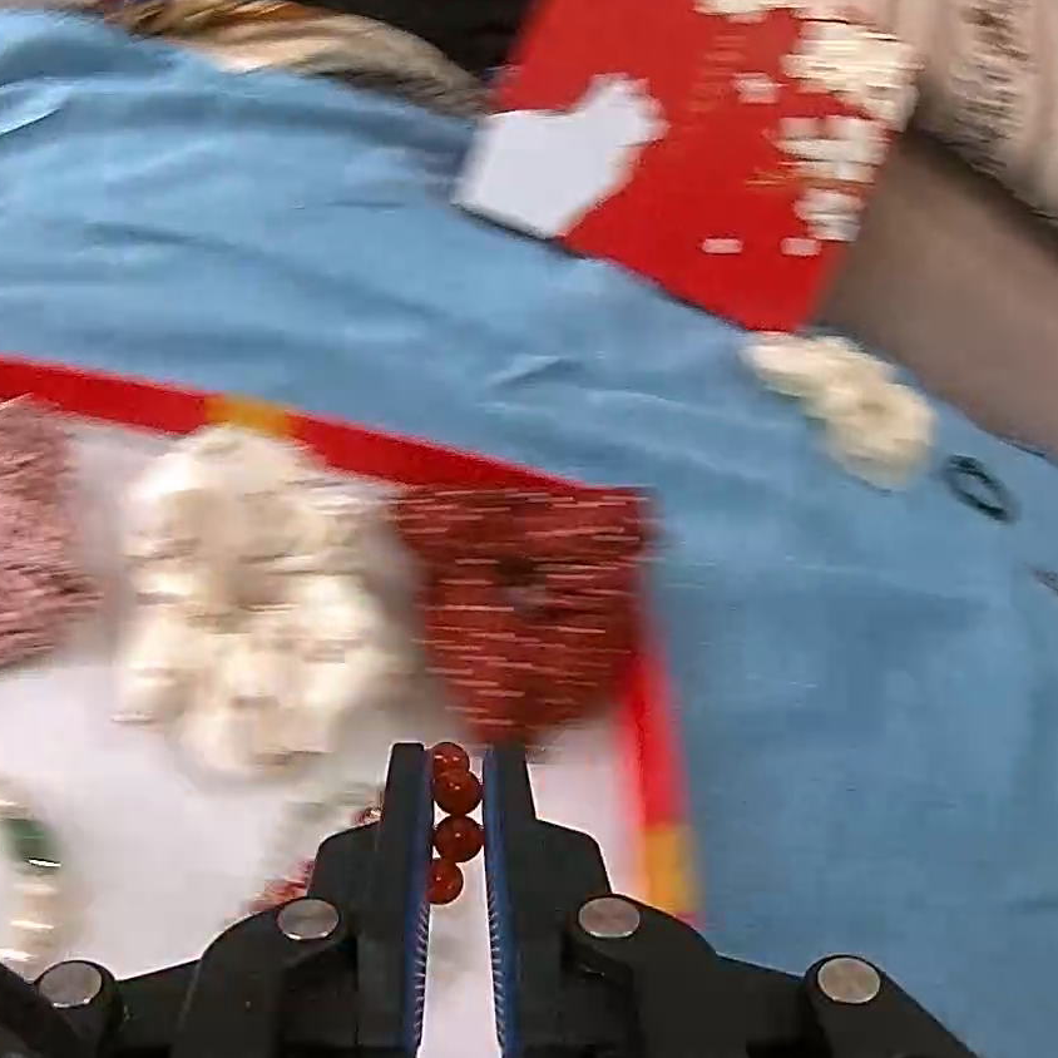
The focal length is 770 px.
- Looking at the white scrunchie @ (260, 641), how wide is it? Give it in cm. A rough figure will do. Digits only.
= 6
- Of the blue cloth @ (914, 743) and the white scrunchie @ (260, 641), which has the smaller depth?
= white scrunchie
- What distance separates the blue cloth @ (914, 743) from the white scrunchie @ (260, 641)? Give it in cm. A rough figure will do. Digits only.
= 26
